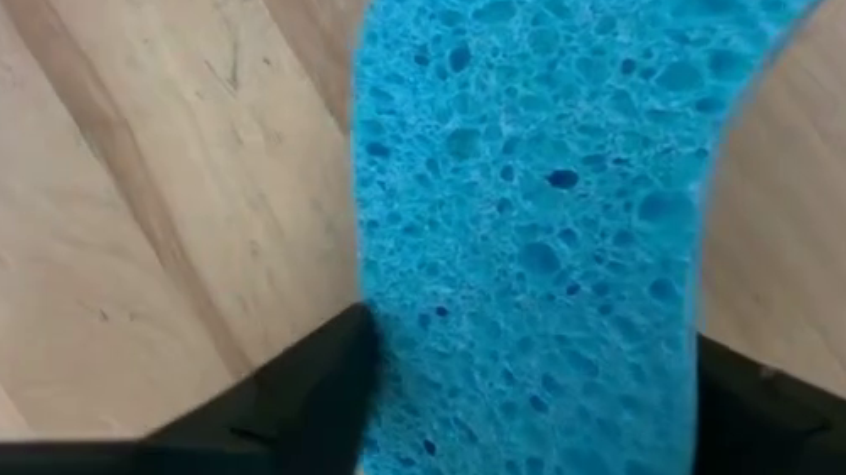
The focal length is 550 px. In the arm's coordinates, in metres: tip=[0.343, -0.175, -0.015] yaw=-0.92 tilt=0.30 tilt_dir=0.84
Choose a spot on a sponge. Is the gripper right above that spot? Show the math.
Sponge: pixel (549, 203)
Going straight down, the gripper lands at: (486, 318)
Offset right in the image ~ 0.008 m
Offset up in the image ~ 0.023 m
Image right, in the arm's axes = (cos(yaw), sin(yaw)) = (cos(-0.92), sin(-0.92)) = (0.606, -0.796)
Image up, in the arm's axes = (-sin(yaw), cos(yaw)) = (0.796, 0.606)
Move = offset right * image right + offset up * image up = 0.008 * (0.606, -0.796) + 0.023 * (0.796, 0.606) = (0.023, 0.008) m
New position = tip + move = (0.343, -0.175) + (0.023, 0.008) = (0.366, -0.167) m
Distance to move = sqrt(0.023**2 + 0.008**2) = 0.024 m
Lined up (within 0.02 m)? 0.024 >= 0.02, so no
